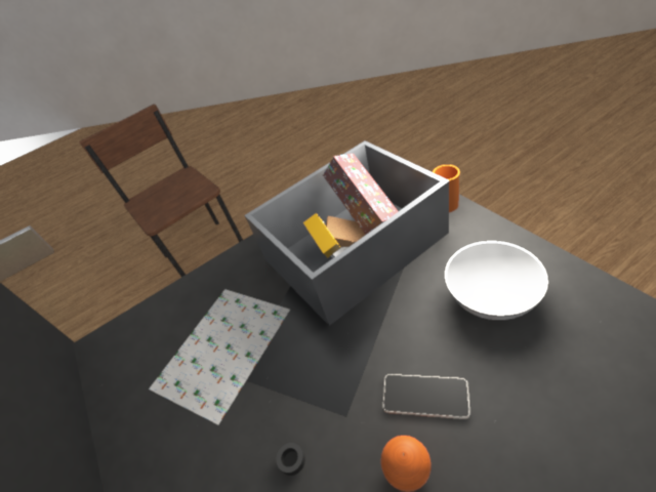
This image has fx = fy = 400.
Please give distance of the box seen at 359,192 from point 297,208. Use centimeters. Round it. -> 21
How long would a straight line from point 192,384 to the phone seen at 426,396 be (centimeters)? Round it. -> 51
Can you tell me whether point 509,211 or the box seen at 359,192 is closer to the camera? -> box seen at 359,192
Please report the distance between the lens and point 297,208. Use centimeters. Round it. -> 108
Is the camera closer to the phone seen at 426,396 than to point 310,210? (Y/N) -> Y
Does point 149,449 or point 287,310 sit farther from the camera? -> point 287,310
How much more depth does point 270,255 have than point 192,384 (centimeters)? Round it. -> 14
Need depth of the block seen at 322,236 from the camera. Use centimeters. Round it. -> 94
